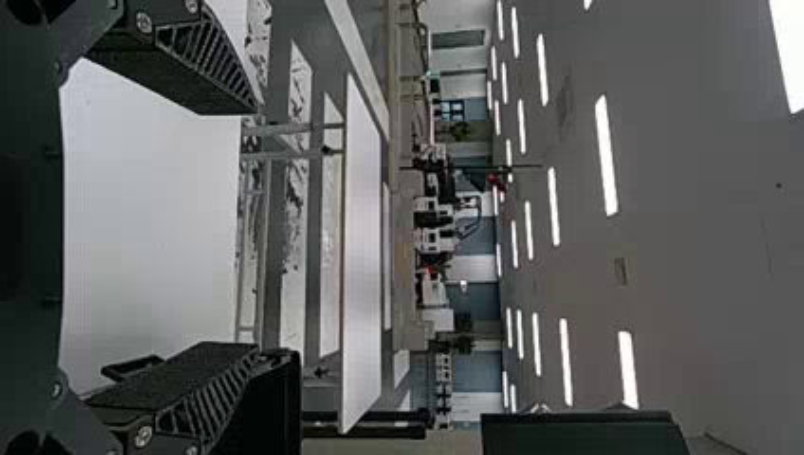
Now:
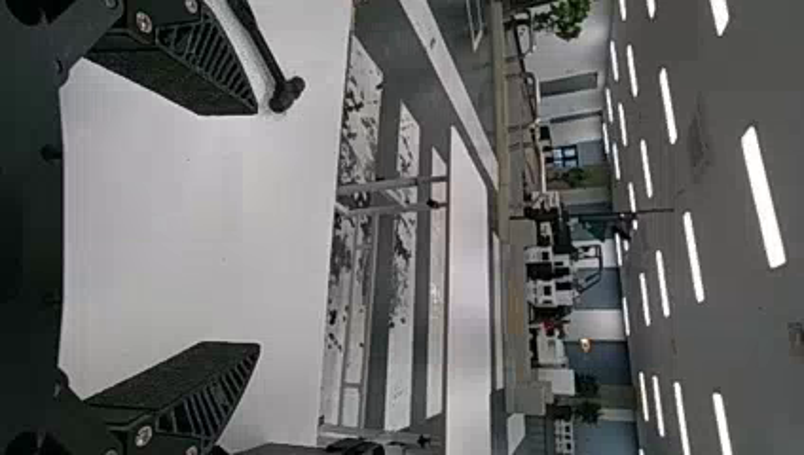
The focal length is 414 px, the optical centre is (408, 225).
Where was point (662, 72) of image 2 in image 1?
[540, 38]
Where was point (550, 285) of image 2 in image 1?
[435, 232]
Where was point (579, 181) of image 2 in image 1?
[464, 134]
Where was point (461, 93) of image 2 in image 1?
[355, 38]
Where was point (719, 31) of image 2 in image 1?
[586, 5]
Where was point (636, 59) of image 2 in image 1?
[519, 22]
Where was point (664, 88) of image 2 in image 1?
[541, 53]
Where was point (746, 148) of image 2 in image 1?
[598, 114]
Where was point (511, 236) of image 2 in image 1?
[400, 185]
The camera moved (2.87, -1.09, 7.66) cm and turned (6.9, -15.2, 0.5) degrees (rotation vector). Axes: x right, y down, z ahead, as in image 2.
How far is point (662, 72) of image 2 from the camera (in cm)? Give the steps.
Same point in image 1: (540, 38)
Lens distortion: small
Without the rotation = (540, 38) rotated by (-6.9, 15.2, -0.5) degrees = (663, 74)
Parallax in y = 74 - 72 = 2 px, too small to triangulate
Depth by eye ~ 641.1 cm
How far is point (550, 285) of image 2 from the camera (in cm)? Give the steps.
Same point in image 1: (435, 232)
Lens distortion: small
Without the rotation = (435, 232) rotated by (-6.9, 15.2, -0.5) degrees = (551, 284)
Parallax in x = 551 - 550 = 1 px, too small to triangulate
Depth by eye ~ 875.1 cm
